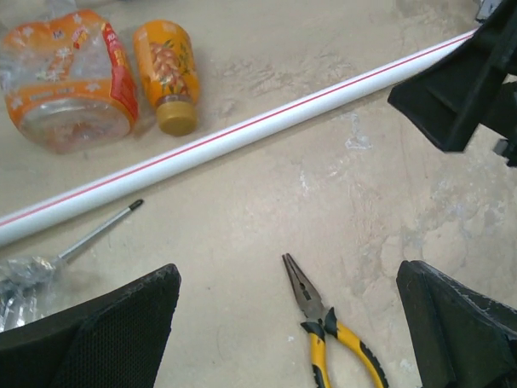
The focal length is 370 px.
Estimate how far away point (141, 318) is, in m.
0.110
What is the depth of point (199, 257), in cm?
36.1
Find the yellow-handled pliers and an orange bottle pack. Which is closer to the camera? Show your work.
Yellow-handled pliers: pixel (323, 323), depth ≈ 33.7 cm
Orange bottle pack: pixel (162, 42), depth ≈ 38.2 cm
Comparison: 33.7 < 38.2
Closer: yellow-handled pliers
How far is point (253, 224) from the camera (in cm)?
37.8
